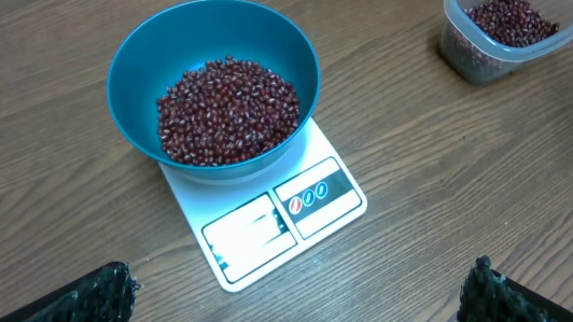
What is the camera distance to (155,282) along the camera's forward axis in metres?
0.311

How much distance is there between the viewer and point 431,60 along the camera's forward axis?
423 mm

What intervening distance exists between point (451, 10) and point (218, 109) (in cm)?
26.8

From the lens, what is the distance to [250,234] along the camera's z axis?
0.311m

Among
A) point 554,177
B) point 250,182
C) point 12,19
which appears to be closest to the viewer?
point 250,182

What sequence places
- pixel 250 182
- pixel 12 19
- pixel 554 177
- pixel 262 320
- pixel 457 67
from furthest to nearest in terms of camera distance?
pixel 12 19 → pixel 457 67 → pixel 554 177 → pixel 250 182 → pixel 262 320

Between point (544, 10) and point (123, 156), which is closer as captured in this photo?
point (123, 156)

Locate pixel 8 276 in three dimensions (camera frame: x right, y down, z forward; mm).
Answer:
(-240, 99, 312)

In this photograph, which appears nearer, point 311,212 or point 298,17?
point 311,212

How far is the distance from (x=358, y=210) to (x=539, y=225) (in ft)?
0.614

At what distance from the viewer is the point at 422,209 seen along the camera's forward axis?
34.1 centimetres

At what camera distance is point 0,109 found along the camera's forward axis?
0.385 m

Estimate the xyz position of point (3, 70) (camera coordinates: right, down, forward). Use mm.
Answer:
(-318, -102, 406)

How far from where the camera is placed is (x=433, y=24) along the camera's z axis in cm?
45.0

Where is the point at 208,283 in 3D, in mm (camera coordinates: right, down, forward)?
(-68, 108, 310)

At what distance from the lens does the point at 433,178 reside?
35.6 cm

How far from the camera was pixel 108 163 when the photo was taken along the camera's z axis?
14.12 inches

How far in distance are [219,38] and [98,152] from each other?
169 millimetres

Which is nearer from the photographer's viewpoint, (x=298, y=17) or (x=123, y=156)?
(x=123, y=156)

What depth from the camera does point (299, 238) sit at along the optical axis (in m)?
0.313

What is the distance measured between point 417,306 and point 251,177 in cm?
18.7

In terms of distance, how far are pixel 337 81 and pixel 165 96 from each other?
0.191m

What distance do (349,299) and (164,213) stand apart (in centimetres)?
18.8
